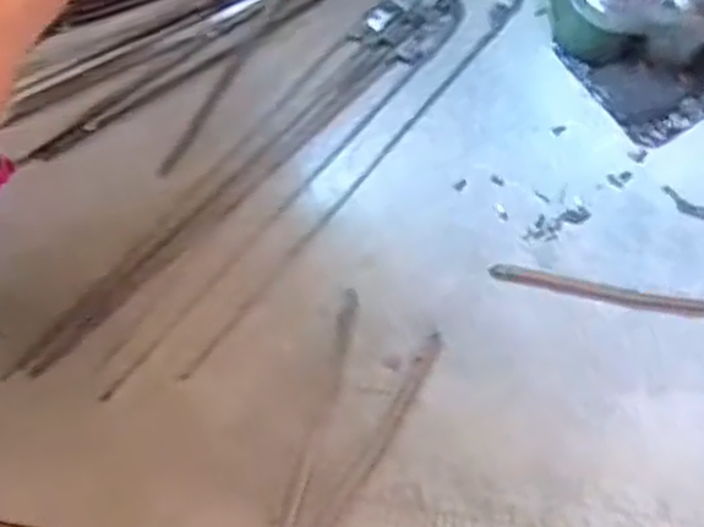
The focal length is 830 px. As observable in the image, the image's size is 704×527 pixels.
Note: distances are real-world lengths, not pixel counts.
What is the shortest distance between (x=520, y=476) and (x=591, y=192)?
0.363ft

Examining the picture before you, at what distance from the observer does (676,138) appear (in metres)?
0.32

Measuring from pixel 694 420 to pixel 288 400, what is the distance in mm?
142

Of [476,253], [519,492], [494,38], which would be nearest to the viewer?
[519,492]

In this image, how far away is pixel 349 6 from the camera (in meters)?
0.34

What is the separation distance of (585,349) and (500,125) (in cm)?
9.3

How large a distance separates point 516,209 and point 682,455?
0.10 meters

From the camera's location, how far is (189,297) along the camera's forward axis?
1.002ft

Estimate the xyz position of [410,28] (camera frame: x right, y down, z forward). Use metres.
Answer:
(0.024, -0.093, 0.336)

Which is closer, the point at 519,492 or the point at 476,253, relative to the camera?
the point at 519,492

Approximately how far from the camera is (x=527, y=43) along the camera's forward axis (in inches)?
13.26

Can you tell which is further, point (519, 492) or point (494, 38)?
point (494, 38)

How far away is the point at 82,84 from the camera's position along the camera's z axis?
329 mm

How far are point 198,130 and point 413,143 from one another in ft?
0.27

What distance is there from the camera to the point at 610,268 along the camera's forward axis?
306mm

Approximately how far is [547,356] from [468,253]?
0.154 feet

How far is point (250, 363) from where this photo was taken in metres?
0.30

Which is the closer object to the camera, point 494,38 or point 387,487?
point 387,487

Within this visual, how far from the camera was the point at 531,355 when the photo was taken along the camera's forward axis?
294 millimetres

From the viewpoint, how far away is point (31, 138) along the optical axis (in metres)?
0.32

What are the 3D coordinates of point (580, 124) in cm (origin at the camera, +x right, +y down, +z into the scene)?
(8.9, -5.4, 32.4)

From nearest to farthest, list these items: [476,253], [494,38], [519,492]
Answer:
[519,492] < [476,253] < [494,38]

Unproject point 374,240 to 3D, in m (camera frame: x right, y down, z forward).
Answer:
(0.008, -0.008, 0.309)
